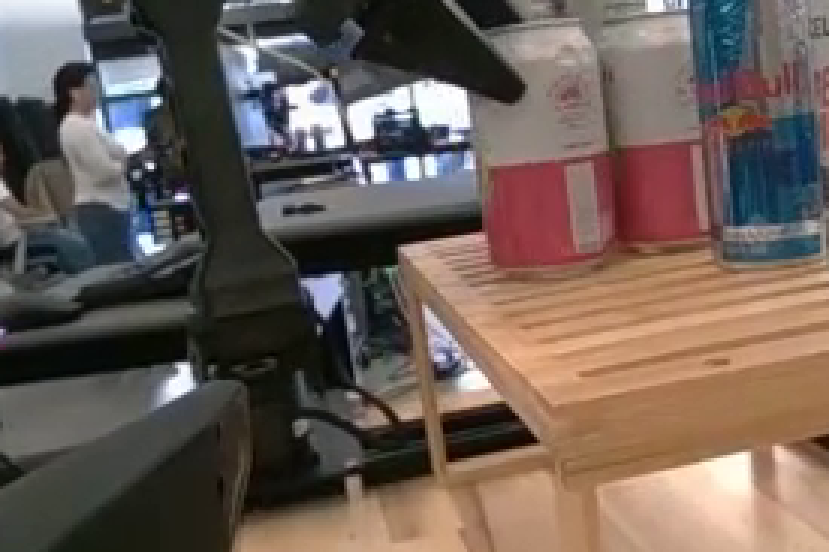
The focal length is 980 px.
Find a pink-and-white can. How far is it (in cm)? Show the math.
Position in the image: (544, 134)
Opposite edges: (482, 155), (607, 141)
Size in pixels = sqrt((607 - 482)**2 + (155 - 141)**2) = 126 px
Physical size ~ 6.2 cm
Distance = focal length * physical size / size in pixels = 980 * 6.2 / 126 = 48.2 cm
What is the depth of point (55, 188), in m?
4.415
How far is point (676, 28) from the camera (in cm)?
48.4
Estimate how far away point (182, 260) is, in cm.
127.0
